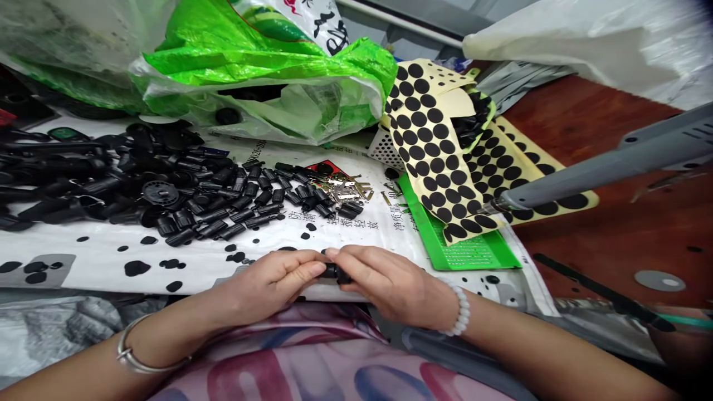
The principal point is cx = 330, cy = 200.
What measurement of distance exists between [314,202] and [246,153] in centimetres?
19.8

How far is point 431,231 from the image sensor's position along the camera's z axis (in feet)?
0.94

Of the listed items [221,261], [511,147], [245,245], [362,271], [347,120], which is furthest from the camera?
[511,147]

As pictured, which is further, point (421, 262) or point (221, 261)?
point (421, 262)

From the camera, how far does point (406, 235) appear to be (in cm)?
30.6

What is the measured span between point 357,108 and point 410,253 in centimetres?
30.8

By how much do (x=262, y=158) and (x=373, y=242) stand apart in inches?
11.62

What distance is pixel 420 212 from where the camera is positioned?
12.25 inches

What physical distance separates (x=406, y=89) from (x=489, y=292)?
1.640 feet

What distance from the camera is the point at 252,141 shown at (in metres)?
0.36

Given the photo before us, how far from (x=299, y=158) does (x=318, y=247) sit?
0.24 meters

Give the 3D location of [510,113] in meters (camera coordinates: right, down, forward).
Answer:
(0.400, -0.255, 0.385)

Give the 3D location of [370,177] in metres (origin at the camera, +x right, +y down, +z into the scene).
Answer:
(0.085, -0.063, 0.383)

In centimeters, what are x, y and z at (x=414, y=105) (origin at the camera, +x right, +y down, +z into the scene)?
(16.3, -24.5, 33.9)

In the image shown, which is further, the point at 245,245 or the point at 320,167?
the point at 320,167

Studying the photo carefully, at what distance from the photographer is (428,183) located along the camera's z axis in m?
0.34

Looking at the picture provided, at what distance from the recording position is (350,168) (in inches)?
15.30

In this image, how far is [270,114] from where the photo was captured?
30.7 cm

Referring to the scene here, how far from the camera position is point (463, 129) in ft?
1.18

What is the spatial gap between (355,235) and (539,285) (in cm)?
30.6

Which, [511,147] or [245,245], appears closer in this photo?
[245,245]

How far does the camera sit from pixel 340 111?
265mm

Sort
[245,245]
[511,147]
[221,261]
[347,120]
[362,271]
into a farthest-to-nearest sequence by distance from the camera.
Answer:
[511,147] > [347,120] > [245,245] > [221,261] > [362,271]
